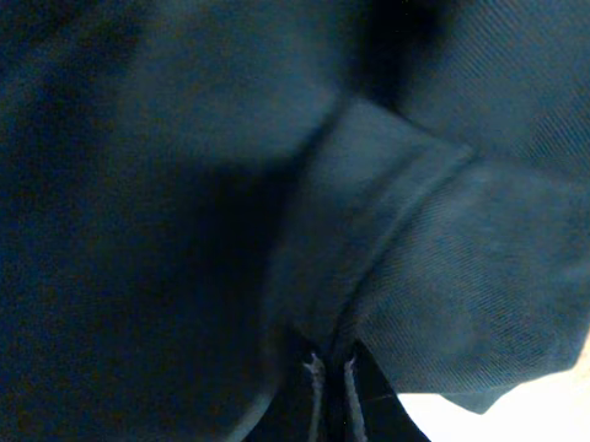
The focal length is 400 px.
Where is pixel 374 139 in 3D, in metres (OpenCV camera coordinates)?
(0.027, -0.028, 0.133)

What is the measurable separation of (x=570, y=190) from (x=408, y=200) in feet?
0.23

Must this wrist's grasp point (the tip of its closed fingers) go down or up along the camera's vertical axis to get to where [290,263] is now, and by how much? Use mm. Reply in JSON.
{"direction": "up", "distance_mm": 21}

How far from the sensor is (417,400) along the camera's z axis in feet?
0.47

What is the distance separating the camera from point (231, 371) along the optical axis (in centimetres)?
12.7

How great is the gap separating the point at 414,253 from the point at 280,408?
7.5cm

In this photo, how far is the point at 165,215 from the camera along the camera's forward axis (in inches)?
5.24

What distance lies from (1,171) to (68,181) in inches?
0.70

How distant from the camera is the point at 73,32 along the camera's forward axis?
13.4 centimetres

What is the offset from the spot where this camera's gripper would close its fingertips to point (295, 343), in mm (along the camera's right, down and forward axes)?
(-9, 2, 24)

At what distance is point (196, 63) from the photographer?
0.443ft

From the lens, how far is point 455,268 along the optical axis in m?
0.13

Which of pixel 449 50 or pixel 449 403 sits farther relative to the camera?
pixel 449 403

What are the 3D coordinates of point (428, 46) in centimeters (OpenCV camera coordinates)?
(4.2, -5.5, 12.1)

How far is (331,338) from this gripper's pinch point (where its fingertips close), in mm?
17

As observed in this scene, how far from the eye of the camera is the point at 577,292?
0.478ft

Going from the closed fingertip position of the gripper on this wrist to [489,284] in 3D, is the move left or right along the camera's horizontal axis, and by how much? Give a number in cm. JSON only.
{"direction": "right", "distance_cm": 5.9}

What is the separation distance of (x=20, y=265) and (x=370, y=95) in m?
0.12

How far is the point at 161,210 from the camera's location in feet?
0.44

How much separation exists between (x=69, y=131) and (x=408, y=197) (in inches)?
4.30

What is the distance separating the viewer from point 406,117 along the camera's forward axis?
13.4cm

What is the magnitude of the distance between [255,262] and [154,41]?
0.08 meters

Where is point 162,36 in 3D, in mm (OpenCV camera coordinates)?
(-42, -60, 133)
